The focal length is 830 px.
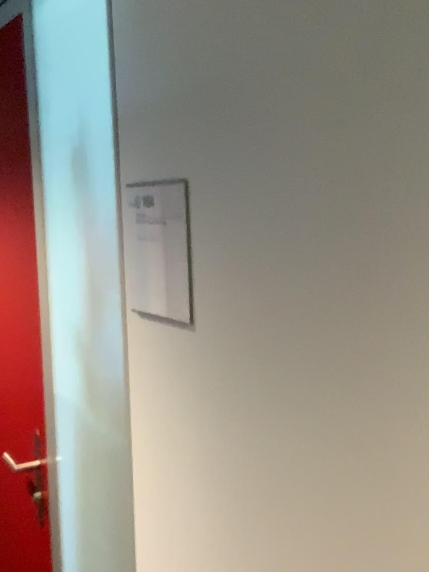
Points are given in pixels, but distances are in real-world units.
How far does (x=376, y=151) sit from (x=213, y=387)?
478 millimetres

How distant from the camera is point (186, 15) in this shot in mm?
1152

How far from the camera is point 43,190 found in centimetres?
181

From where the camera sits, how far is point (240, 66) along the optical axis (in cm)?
103

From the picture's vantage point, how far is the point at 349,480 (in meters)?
0.90

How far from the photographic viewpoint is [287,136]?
95cm

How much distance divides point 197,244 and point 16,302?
43.0 inches

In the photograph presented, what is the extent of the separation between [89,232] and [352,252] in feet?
2.65

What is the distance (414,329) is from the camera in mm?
785

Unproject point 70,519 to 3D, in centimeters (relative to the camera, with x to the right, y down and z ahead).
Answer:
(-31, 50, 181)

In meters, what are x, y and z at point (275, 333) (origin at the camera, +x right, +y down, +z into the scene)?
(0.07, 0.06, 1.01)

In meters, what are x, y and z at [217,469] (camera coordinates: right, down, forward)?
(0.00, 0.26, 1.18)

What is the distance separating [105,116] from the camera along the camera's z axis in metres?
1.46

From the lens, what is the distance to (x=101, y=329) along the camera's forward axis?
1579 millimetres

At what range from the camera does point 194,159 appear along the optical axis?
117 cm
